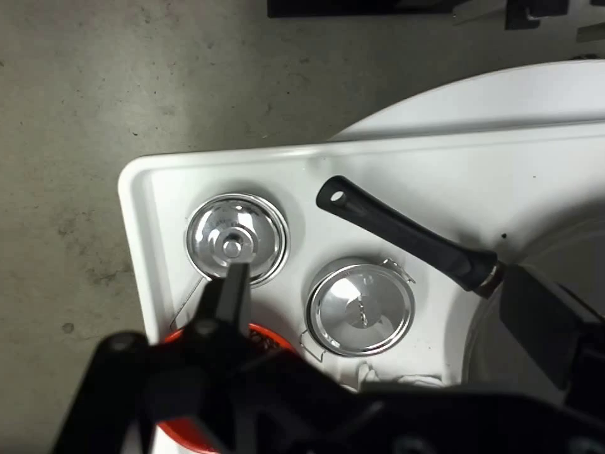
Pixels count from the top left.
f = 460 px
how far away is the bowl at pixel [184, 434] from the camera in this shot
(Unit: centimeters) Round it. Spell it out.

Forty-eight centimetres.

How far back from the lens is pixel [128, 150] (centimeters)? Round it. Spell it out.

One hundred nineteen centimetres.

Between pixel [70, 321] and pixel [554, 315], which is further from where the shot was taken?

Pixel [70, 321].

Estimate, in the real 3D scene, the distance from pixel [241, 201] to pixel [254, 58]. (Unit: centimeters) Round it. Spell it out.

Eighty centimetres.

i need the depth for pixel [290, 100]
(Unit: centimeters) Round it. Spell it out.

One hundred fifteen centimetres.

How far from the camera would you say pixel [41, 169] is (centimeters)? Round it. Spell it out.

One hundred twenty centimetres.

Depth reading at pixel [241, 201] (centimeters)? Round it. Spell it out.

Forty-two centimetres.

